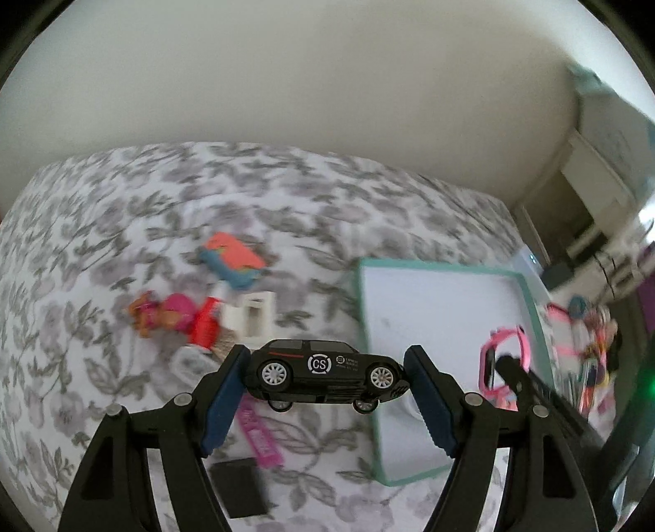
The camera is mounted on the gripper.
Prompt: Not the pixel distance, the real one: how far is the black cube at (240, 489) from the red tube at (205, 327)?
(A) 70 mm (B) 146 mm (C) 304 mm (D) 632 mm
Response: B

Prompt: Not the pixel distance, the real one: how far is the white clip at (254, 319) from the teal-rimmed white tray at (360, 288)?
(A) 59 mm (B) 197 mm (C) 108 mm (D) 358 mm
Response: C

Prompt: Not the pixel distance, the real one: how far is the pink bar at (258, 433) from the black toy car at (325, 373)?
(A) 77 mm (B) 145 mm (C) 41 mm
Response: B

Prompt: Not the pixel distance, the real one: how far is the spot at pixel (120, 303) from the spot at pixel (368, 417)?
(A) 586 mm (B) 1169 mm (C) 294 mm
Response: C

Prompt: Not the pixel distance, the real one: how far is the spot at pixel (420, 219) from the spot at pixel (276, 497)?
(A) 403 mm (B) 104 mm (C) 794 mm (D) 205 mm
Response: A

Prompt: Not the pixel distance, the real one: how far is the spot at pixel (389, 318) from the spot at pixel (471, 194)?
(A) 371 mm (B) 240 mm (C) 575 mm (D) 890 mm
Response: A

